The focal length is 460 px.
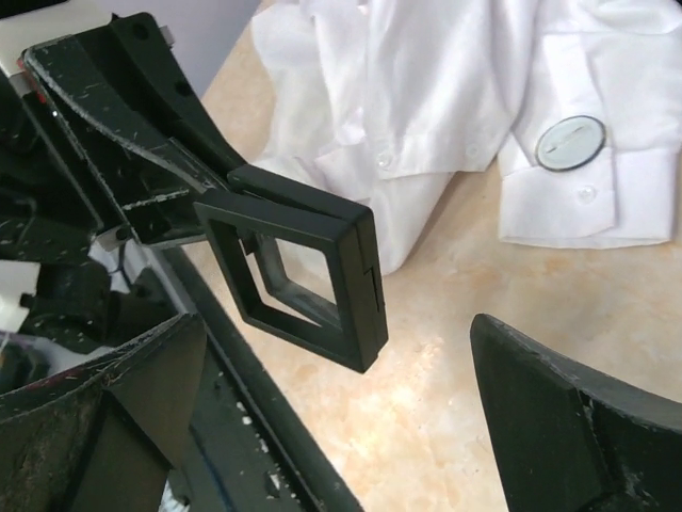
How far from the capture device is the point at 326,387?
0.371 metres

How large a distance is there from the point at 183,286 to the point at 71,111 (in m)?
0.373

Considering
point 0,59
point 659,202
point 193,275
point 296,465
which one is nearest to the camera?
point 0,59

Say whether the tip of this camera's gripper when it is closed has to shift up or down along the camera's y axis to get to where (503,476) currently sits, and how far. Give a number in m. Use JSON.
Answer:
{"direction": "down", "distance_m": 0.036}

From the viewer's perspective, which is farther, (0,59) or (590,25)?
(590,25)

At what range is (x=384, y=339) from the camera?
185mm

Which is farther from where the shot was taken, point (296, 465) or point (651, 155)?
point (296, 465)

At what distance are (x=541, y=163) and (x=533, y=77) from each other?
7.1cm

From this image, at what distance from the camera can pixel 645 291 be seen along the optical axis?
0.252 meters

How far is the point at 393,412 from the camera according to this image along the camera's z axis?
326 mm

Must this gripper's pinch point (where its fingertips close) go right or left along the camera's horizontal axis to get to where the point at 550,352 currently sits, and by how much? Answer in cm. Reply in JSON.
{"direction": "right", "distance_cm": 5.1}

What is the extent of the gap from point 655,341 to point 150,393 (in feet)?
0.827

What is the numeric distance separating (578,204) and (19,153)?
339 mm

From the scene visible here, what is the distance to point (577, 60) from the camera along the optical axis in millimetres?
310

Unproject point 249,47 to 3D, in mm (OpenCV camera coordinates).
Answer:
(-128, -293, 650)

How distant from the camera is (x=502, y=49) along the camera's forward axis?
32.6cm

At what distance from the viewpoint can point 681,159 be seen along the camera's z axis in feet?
0.861

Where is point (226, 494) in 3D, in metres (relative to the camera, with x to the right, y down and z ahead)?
(-0.099, 0.206, 0.395)

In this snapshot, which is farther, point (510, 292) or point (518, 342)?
point (510, 292)

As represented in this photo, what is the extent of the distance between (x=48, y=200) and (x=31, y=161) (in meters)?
0.033

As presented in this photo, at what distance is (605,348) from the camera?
256 mm

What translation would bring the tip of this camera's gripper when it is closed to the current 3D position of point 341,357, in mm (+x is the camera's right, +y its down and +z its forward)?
(2, 19, 33)

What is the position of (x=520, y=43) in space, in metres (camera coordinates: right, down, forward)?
(0.129, -0.153, 0.328)

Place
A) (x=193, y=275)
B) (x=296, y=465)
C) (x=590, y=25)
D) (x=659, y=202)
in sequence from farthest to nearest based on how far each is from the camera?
(x=193, y=275), (x=296, y=465), (x=590, y=25), (x=659, y=202)

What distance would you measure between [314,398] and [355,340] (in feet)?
0.725

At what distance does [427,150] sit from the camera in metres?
0.308

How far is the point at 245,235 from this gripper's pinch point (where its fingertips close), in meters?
0.065
